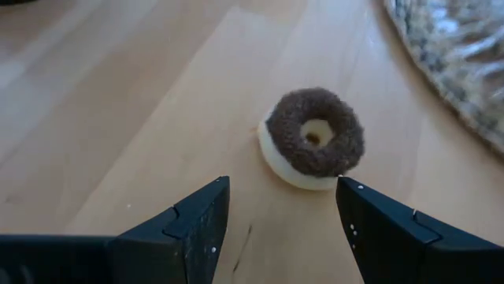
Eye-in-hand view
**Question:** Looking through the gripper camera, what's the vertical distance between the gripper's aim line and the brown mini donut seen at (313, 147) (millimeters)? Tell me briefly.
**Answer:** I'd say 15mm up.

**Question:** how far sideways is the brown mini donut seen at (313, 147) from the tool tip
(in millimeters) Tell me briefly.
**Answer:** It comes to 16mm to the right.

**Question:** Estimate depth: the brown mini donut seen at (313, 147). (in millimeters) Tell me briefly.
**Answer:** Estimated at 114mm.

